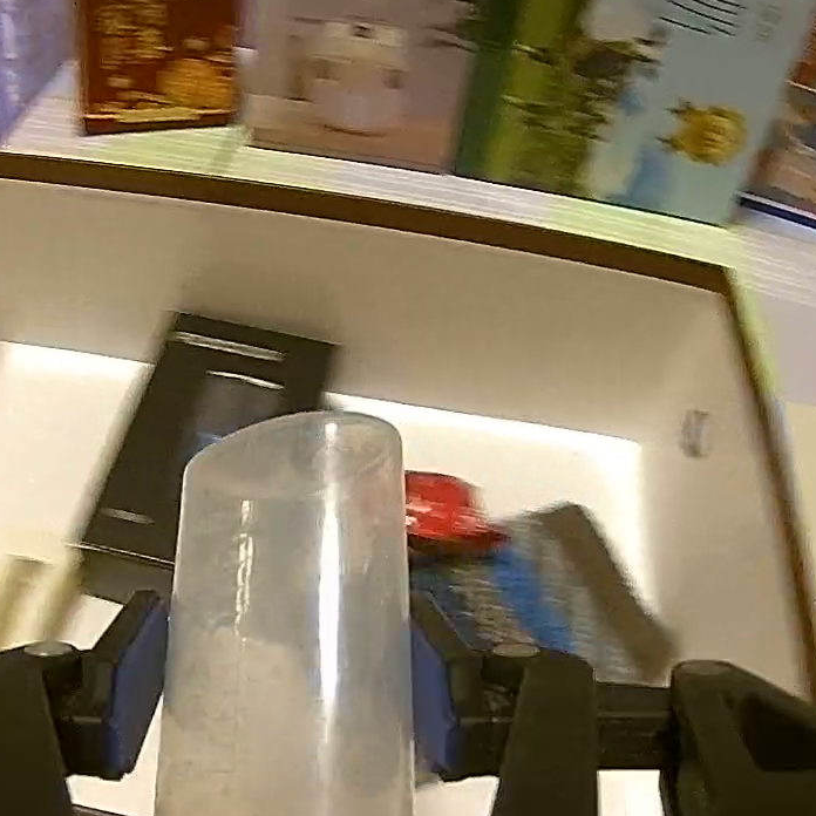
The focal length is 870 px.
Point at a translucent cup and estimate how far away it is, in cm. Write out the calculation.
Position in the image: (290, 610)
Opposite edges: (170, 630), (408, 630)
Apparent size = 408 - 170 = 238 px
True size ≈ 3.7 cm
Distance from the camera = focal length · true size / apparent size = 870 · 3.7 / 238 = 13.5 cm
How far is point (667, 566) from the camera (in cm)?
34.6
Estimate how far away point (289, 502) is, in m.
0.137
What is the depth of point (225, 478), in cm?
14.4
